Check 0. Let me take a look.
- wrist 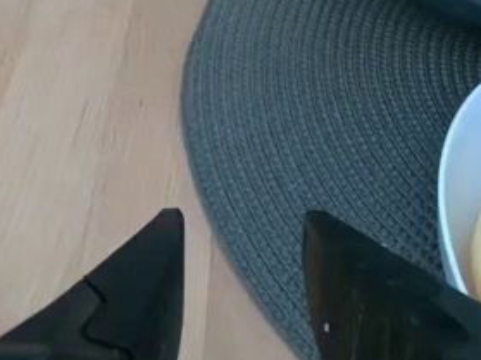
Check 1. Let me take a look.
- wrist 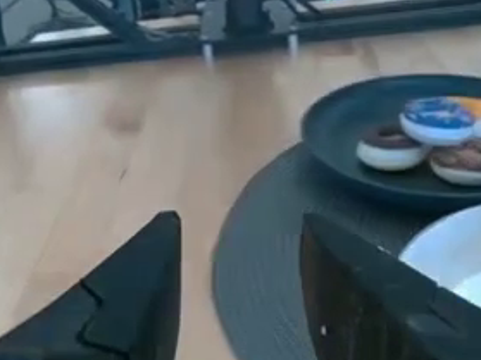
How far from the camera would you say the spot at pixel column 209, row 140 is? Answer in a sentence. The range from the camera to the spot at pixel column 209, row 140 is 50.5 cm.
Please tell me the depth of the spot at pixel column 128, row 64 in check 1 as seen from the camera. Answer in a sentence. Looking through the camera, the spot at pixel column 128, row 64 in check 1 is about 70.5 cm away.
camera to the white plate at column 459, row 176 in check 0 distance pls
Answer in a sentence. The distance between the lens and the white plate at column 459, row 176 in check 0 is 21.4 cm.
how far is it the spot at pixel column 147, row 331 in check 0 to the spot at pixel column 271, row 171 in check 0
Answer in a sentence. A string stretched from the spot at pixel column 147, row 331 in check 0 to the spot at pixel column 271, row 171 in check 0 would measure 16.0 cm.
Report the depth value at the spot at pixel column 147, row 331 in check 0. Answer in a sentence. The distance between the lens and the spot at pixel column 147, row 331 in check 0 is 6.5 cm.
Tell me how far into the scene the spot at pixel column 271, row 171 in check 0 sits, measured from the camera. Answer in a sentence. The image puts the spot at pixel column 271, row 171 in check 0 at a depth of 22.2 cm.
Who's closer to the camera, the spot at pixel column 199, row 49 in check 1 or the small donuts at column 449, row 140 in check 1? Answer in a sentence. Of the spot at pixel column 199, row 49 in check 1 and the small donuts at column 449, row 140 in check 1, the lower depth value goes to the small donuts at column 449, row 140 in check 1.
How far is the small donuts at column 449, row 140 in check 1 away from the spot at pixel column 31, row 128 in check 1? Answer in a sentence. The real-world distance between the small donuts at column 449, row 140 in check 1 and the spot at pixel column 31, row 128 in check 1 is approximately 39.9 cm.
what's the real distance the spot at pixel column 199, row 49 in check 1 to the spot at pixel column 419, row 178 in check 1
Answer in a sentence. The straight-line distance between the spot at pixel column 199, row 49 in check 1 and the spot at pixel column 419, row 178 in check 1 is 38.6 cm.
